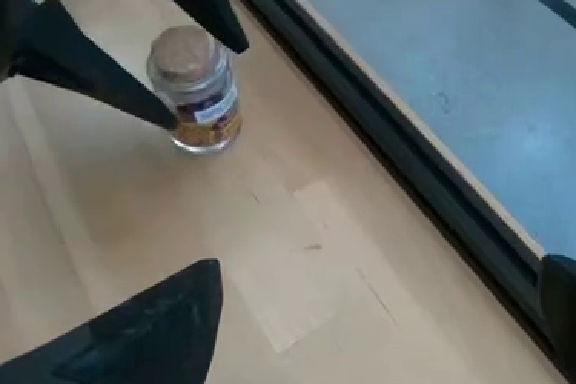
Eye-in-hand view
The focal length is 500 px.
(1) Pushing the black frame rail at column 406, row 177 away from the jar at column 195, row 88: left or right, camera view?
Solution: Right.
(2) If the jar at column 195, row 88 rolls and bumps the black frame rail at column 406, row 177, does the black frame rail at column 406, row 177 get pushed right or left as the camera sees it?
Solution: Right.
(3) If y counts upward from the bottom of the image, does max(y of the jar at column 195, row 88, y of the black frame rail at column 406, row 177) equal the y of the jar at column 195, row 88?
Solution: Yes.
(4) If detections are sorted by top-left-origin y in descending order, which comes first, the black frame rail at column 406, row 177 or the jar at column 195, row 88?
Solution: The black frame rail.
